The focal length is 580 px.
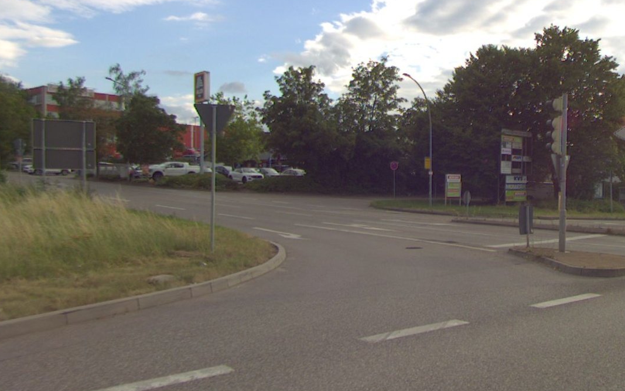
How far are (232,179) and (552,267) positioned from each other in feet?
135

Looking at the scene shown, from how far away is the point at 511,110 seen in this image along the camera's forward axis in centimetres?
4017

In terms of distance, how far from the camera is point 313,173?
52.9m

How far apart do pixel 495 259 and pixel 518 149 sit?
106 feet

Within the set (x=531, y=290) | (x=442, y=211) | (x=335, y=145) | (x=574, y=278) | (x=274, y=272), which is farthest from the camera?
(x=335, y=145)

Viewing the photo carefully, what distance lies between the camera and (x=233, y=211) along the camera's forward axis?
30615mm

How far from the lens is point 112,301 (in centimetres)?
765

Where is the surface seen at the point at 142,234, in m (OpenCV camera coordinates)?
(-3.36, 0.75, 12.29)

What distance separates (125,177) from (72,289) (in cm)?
4818

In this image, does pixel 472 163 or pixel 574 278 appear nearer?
pixel 574 278

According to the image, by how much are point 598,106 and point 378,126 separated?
20.8 meters

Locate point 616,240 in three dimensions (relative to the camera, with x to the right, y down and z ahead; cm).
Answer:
(952, 137, 1711)

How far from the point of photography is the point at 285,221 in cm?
2564

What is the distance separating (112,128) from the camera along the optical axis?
189 feet

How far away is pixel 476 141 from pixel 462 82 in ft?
19.3

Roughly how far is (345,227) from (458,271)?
11.6m

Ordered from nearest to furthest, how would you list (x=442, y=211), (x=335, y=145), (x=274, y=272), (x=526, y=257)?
(x=274, y=272)
(x=526, y=257)
(x=442, y=211)
(x=335, y=145)

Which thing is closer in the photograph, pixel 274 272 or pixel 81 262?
pixel 81 262

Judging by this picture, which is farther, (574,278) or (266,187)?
(266,187)

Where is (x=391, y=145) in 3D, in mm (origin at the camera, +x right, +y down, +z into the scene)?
(7360, -4470, 53225)

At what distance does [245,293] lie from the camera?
911 centimetres

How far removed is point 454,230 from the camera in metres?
21.2

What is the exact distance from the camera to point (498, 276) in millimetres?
10270
